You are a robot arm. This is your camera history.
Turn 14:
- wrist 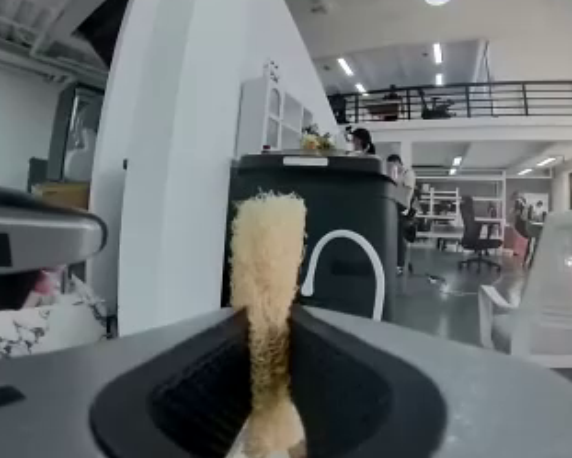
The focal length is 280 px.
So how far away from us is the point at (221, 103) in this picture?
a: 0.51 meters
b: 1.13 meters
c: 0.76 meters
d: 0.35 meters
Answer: c
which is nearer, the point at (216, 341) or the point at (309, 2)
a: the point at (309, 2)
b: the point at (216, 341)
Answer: b
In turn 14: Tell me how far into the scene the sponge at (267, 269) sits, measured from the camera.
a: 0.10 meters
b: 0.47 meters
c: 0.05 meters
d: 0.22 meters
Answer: a
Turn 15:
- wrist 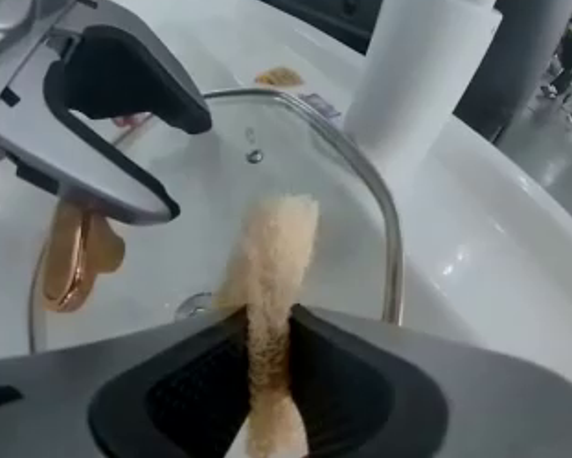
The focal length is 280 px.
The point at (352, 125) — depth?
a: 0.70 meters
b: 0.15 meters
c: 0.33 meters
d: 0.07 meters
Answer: b
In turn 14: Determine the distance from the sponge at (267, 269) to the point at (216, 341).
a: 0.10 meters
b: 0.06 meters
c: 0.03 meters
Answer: c
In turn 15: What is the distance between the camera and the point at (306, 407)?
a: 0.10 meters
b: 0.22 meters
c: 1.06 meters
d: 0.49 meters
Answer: a
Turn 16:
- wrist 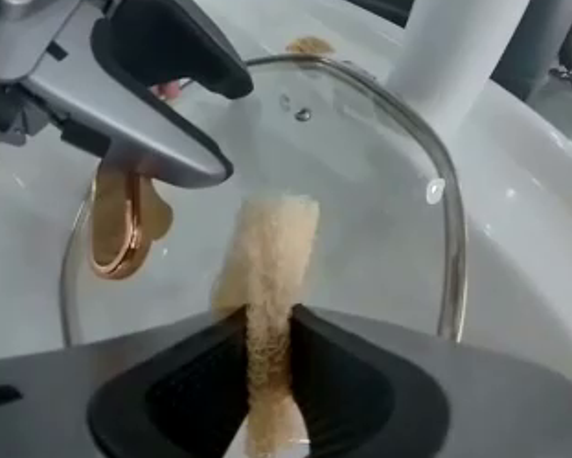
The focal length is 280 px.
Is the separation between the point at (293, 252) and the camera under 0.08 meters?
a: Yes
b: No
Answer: b
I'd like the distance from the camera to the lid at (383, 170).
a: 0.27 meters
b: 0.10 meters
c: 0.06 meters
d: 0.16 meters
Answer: d
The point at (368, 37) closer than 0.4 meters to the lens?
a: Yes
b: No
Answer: a
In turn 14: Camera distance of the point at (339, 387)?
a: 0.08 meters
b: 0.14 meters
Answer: a
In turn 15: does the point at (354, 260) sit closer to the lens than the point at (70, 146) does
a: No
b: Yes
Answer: a
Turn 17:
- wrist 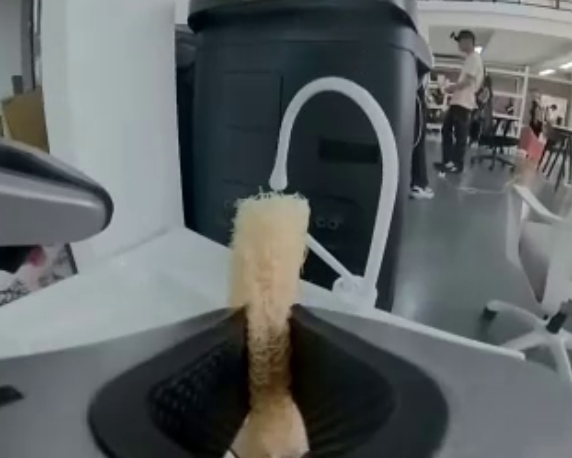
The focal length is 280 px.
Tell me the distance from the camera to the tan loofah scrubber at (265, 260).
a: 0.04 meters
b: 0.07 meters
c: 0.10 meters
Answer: c
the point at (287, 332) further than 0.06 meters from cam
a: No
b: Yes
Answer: b
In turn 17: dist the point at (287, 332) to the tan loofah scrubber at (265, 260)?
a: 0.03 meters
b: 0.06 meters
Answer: a
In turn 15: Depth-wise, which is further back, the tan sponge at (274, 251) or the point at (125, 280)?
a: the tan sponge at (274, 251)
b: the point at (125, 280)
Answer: b
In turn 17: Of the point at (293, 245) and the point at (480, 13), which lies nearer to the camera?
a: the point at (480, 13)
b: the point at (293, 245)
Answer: b
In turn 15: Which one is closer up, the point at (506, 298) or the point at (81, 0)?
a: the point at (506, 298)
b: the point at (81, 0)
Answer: b
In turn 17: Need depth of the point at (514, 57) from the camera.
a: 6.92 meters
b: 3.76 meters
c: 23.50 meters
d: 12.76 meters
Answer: b
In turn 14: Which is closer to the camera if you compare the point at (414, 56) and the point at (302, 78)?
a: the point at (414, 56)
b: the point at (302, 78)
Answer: b
